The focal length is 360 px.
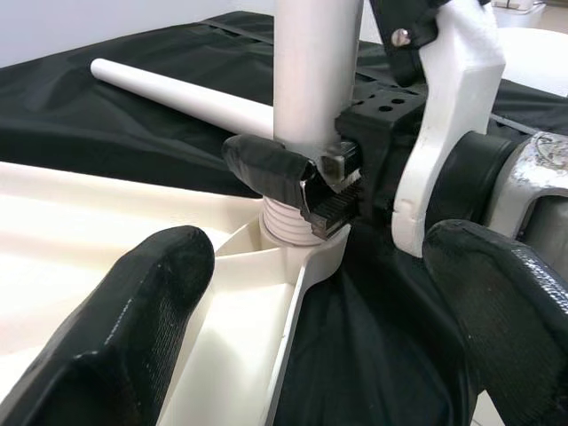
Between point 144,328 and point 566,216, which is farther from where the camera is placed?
point 566,216

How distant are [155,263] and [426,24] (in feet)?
0.364

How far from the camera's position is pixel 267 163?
15.4cm

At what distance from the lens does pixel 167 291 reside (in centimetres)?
7.2

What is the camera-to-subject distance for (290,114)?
15.6cm

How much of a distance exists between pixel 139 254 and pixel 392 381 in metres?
0.139

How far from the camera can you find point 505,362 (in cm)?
6.9

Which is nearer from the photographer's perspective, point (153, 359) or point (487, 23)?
point (153, 359)

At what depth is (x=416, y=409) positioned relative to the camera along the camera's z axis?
15.4cm

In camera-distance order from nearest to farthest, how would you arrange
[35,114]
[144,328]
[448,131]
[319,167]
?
1. [144,328]
2. [448,131]
3. [319,167]
4. [35,114]

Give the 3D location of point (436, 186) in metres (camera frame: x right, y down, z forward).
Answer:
(0.054, -0.010, 0.128)

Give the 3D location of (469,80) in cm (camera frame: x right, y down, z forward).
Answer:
(6.1, -4.5, 11.8)

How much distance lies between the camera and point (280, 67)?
150mm

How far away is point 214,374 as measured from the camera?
16.1 cm

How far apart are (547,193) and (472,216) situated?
0.022 meters

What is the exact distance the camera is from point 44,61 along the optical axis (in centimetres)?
38.2

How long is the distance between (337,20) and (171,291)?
11.5cm

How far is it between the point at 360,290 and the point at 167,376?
151mm

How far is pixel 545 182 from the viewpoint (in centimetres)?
10.6

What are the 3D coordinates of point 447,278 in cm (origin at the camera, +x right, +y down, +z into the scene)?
(4.1, 1.6, 9.0)

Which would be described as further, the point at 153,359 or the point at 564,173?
the point at 564,173

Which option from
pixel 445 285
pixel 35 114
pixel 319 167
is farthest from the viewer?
pixel 35 114

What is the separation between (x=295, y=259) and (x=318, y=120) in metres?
0.073
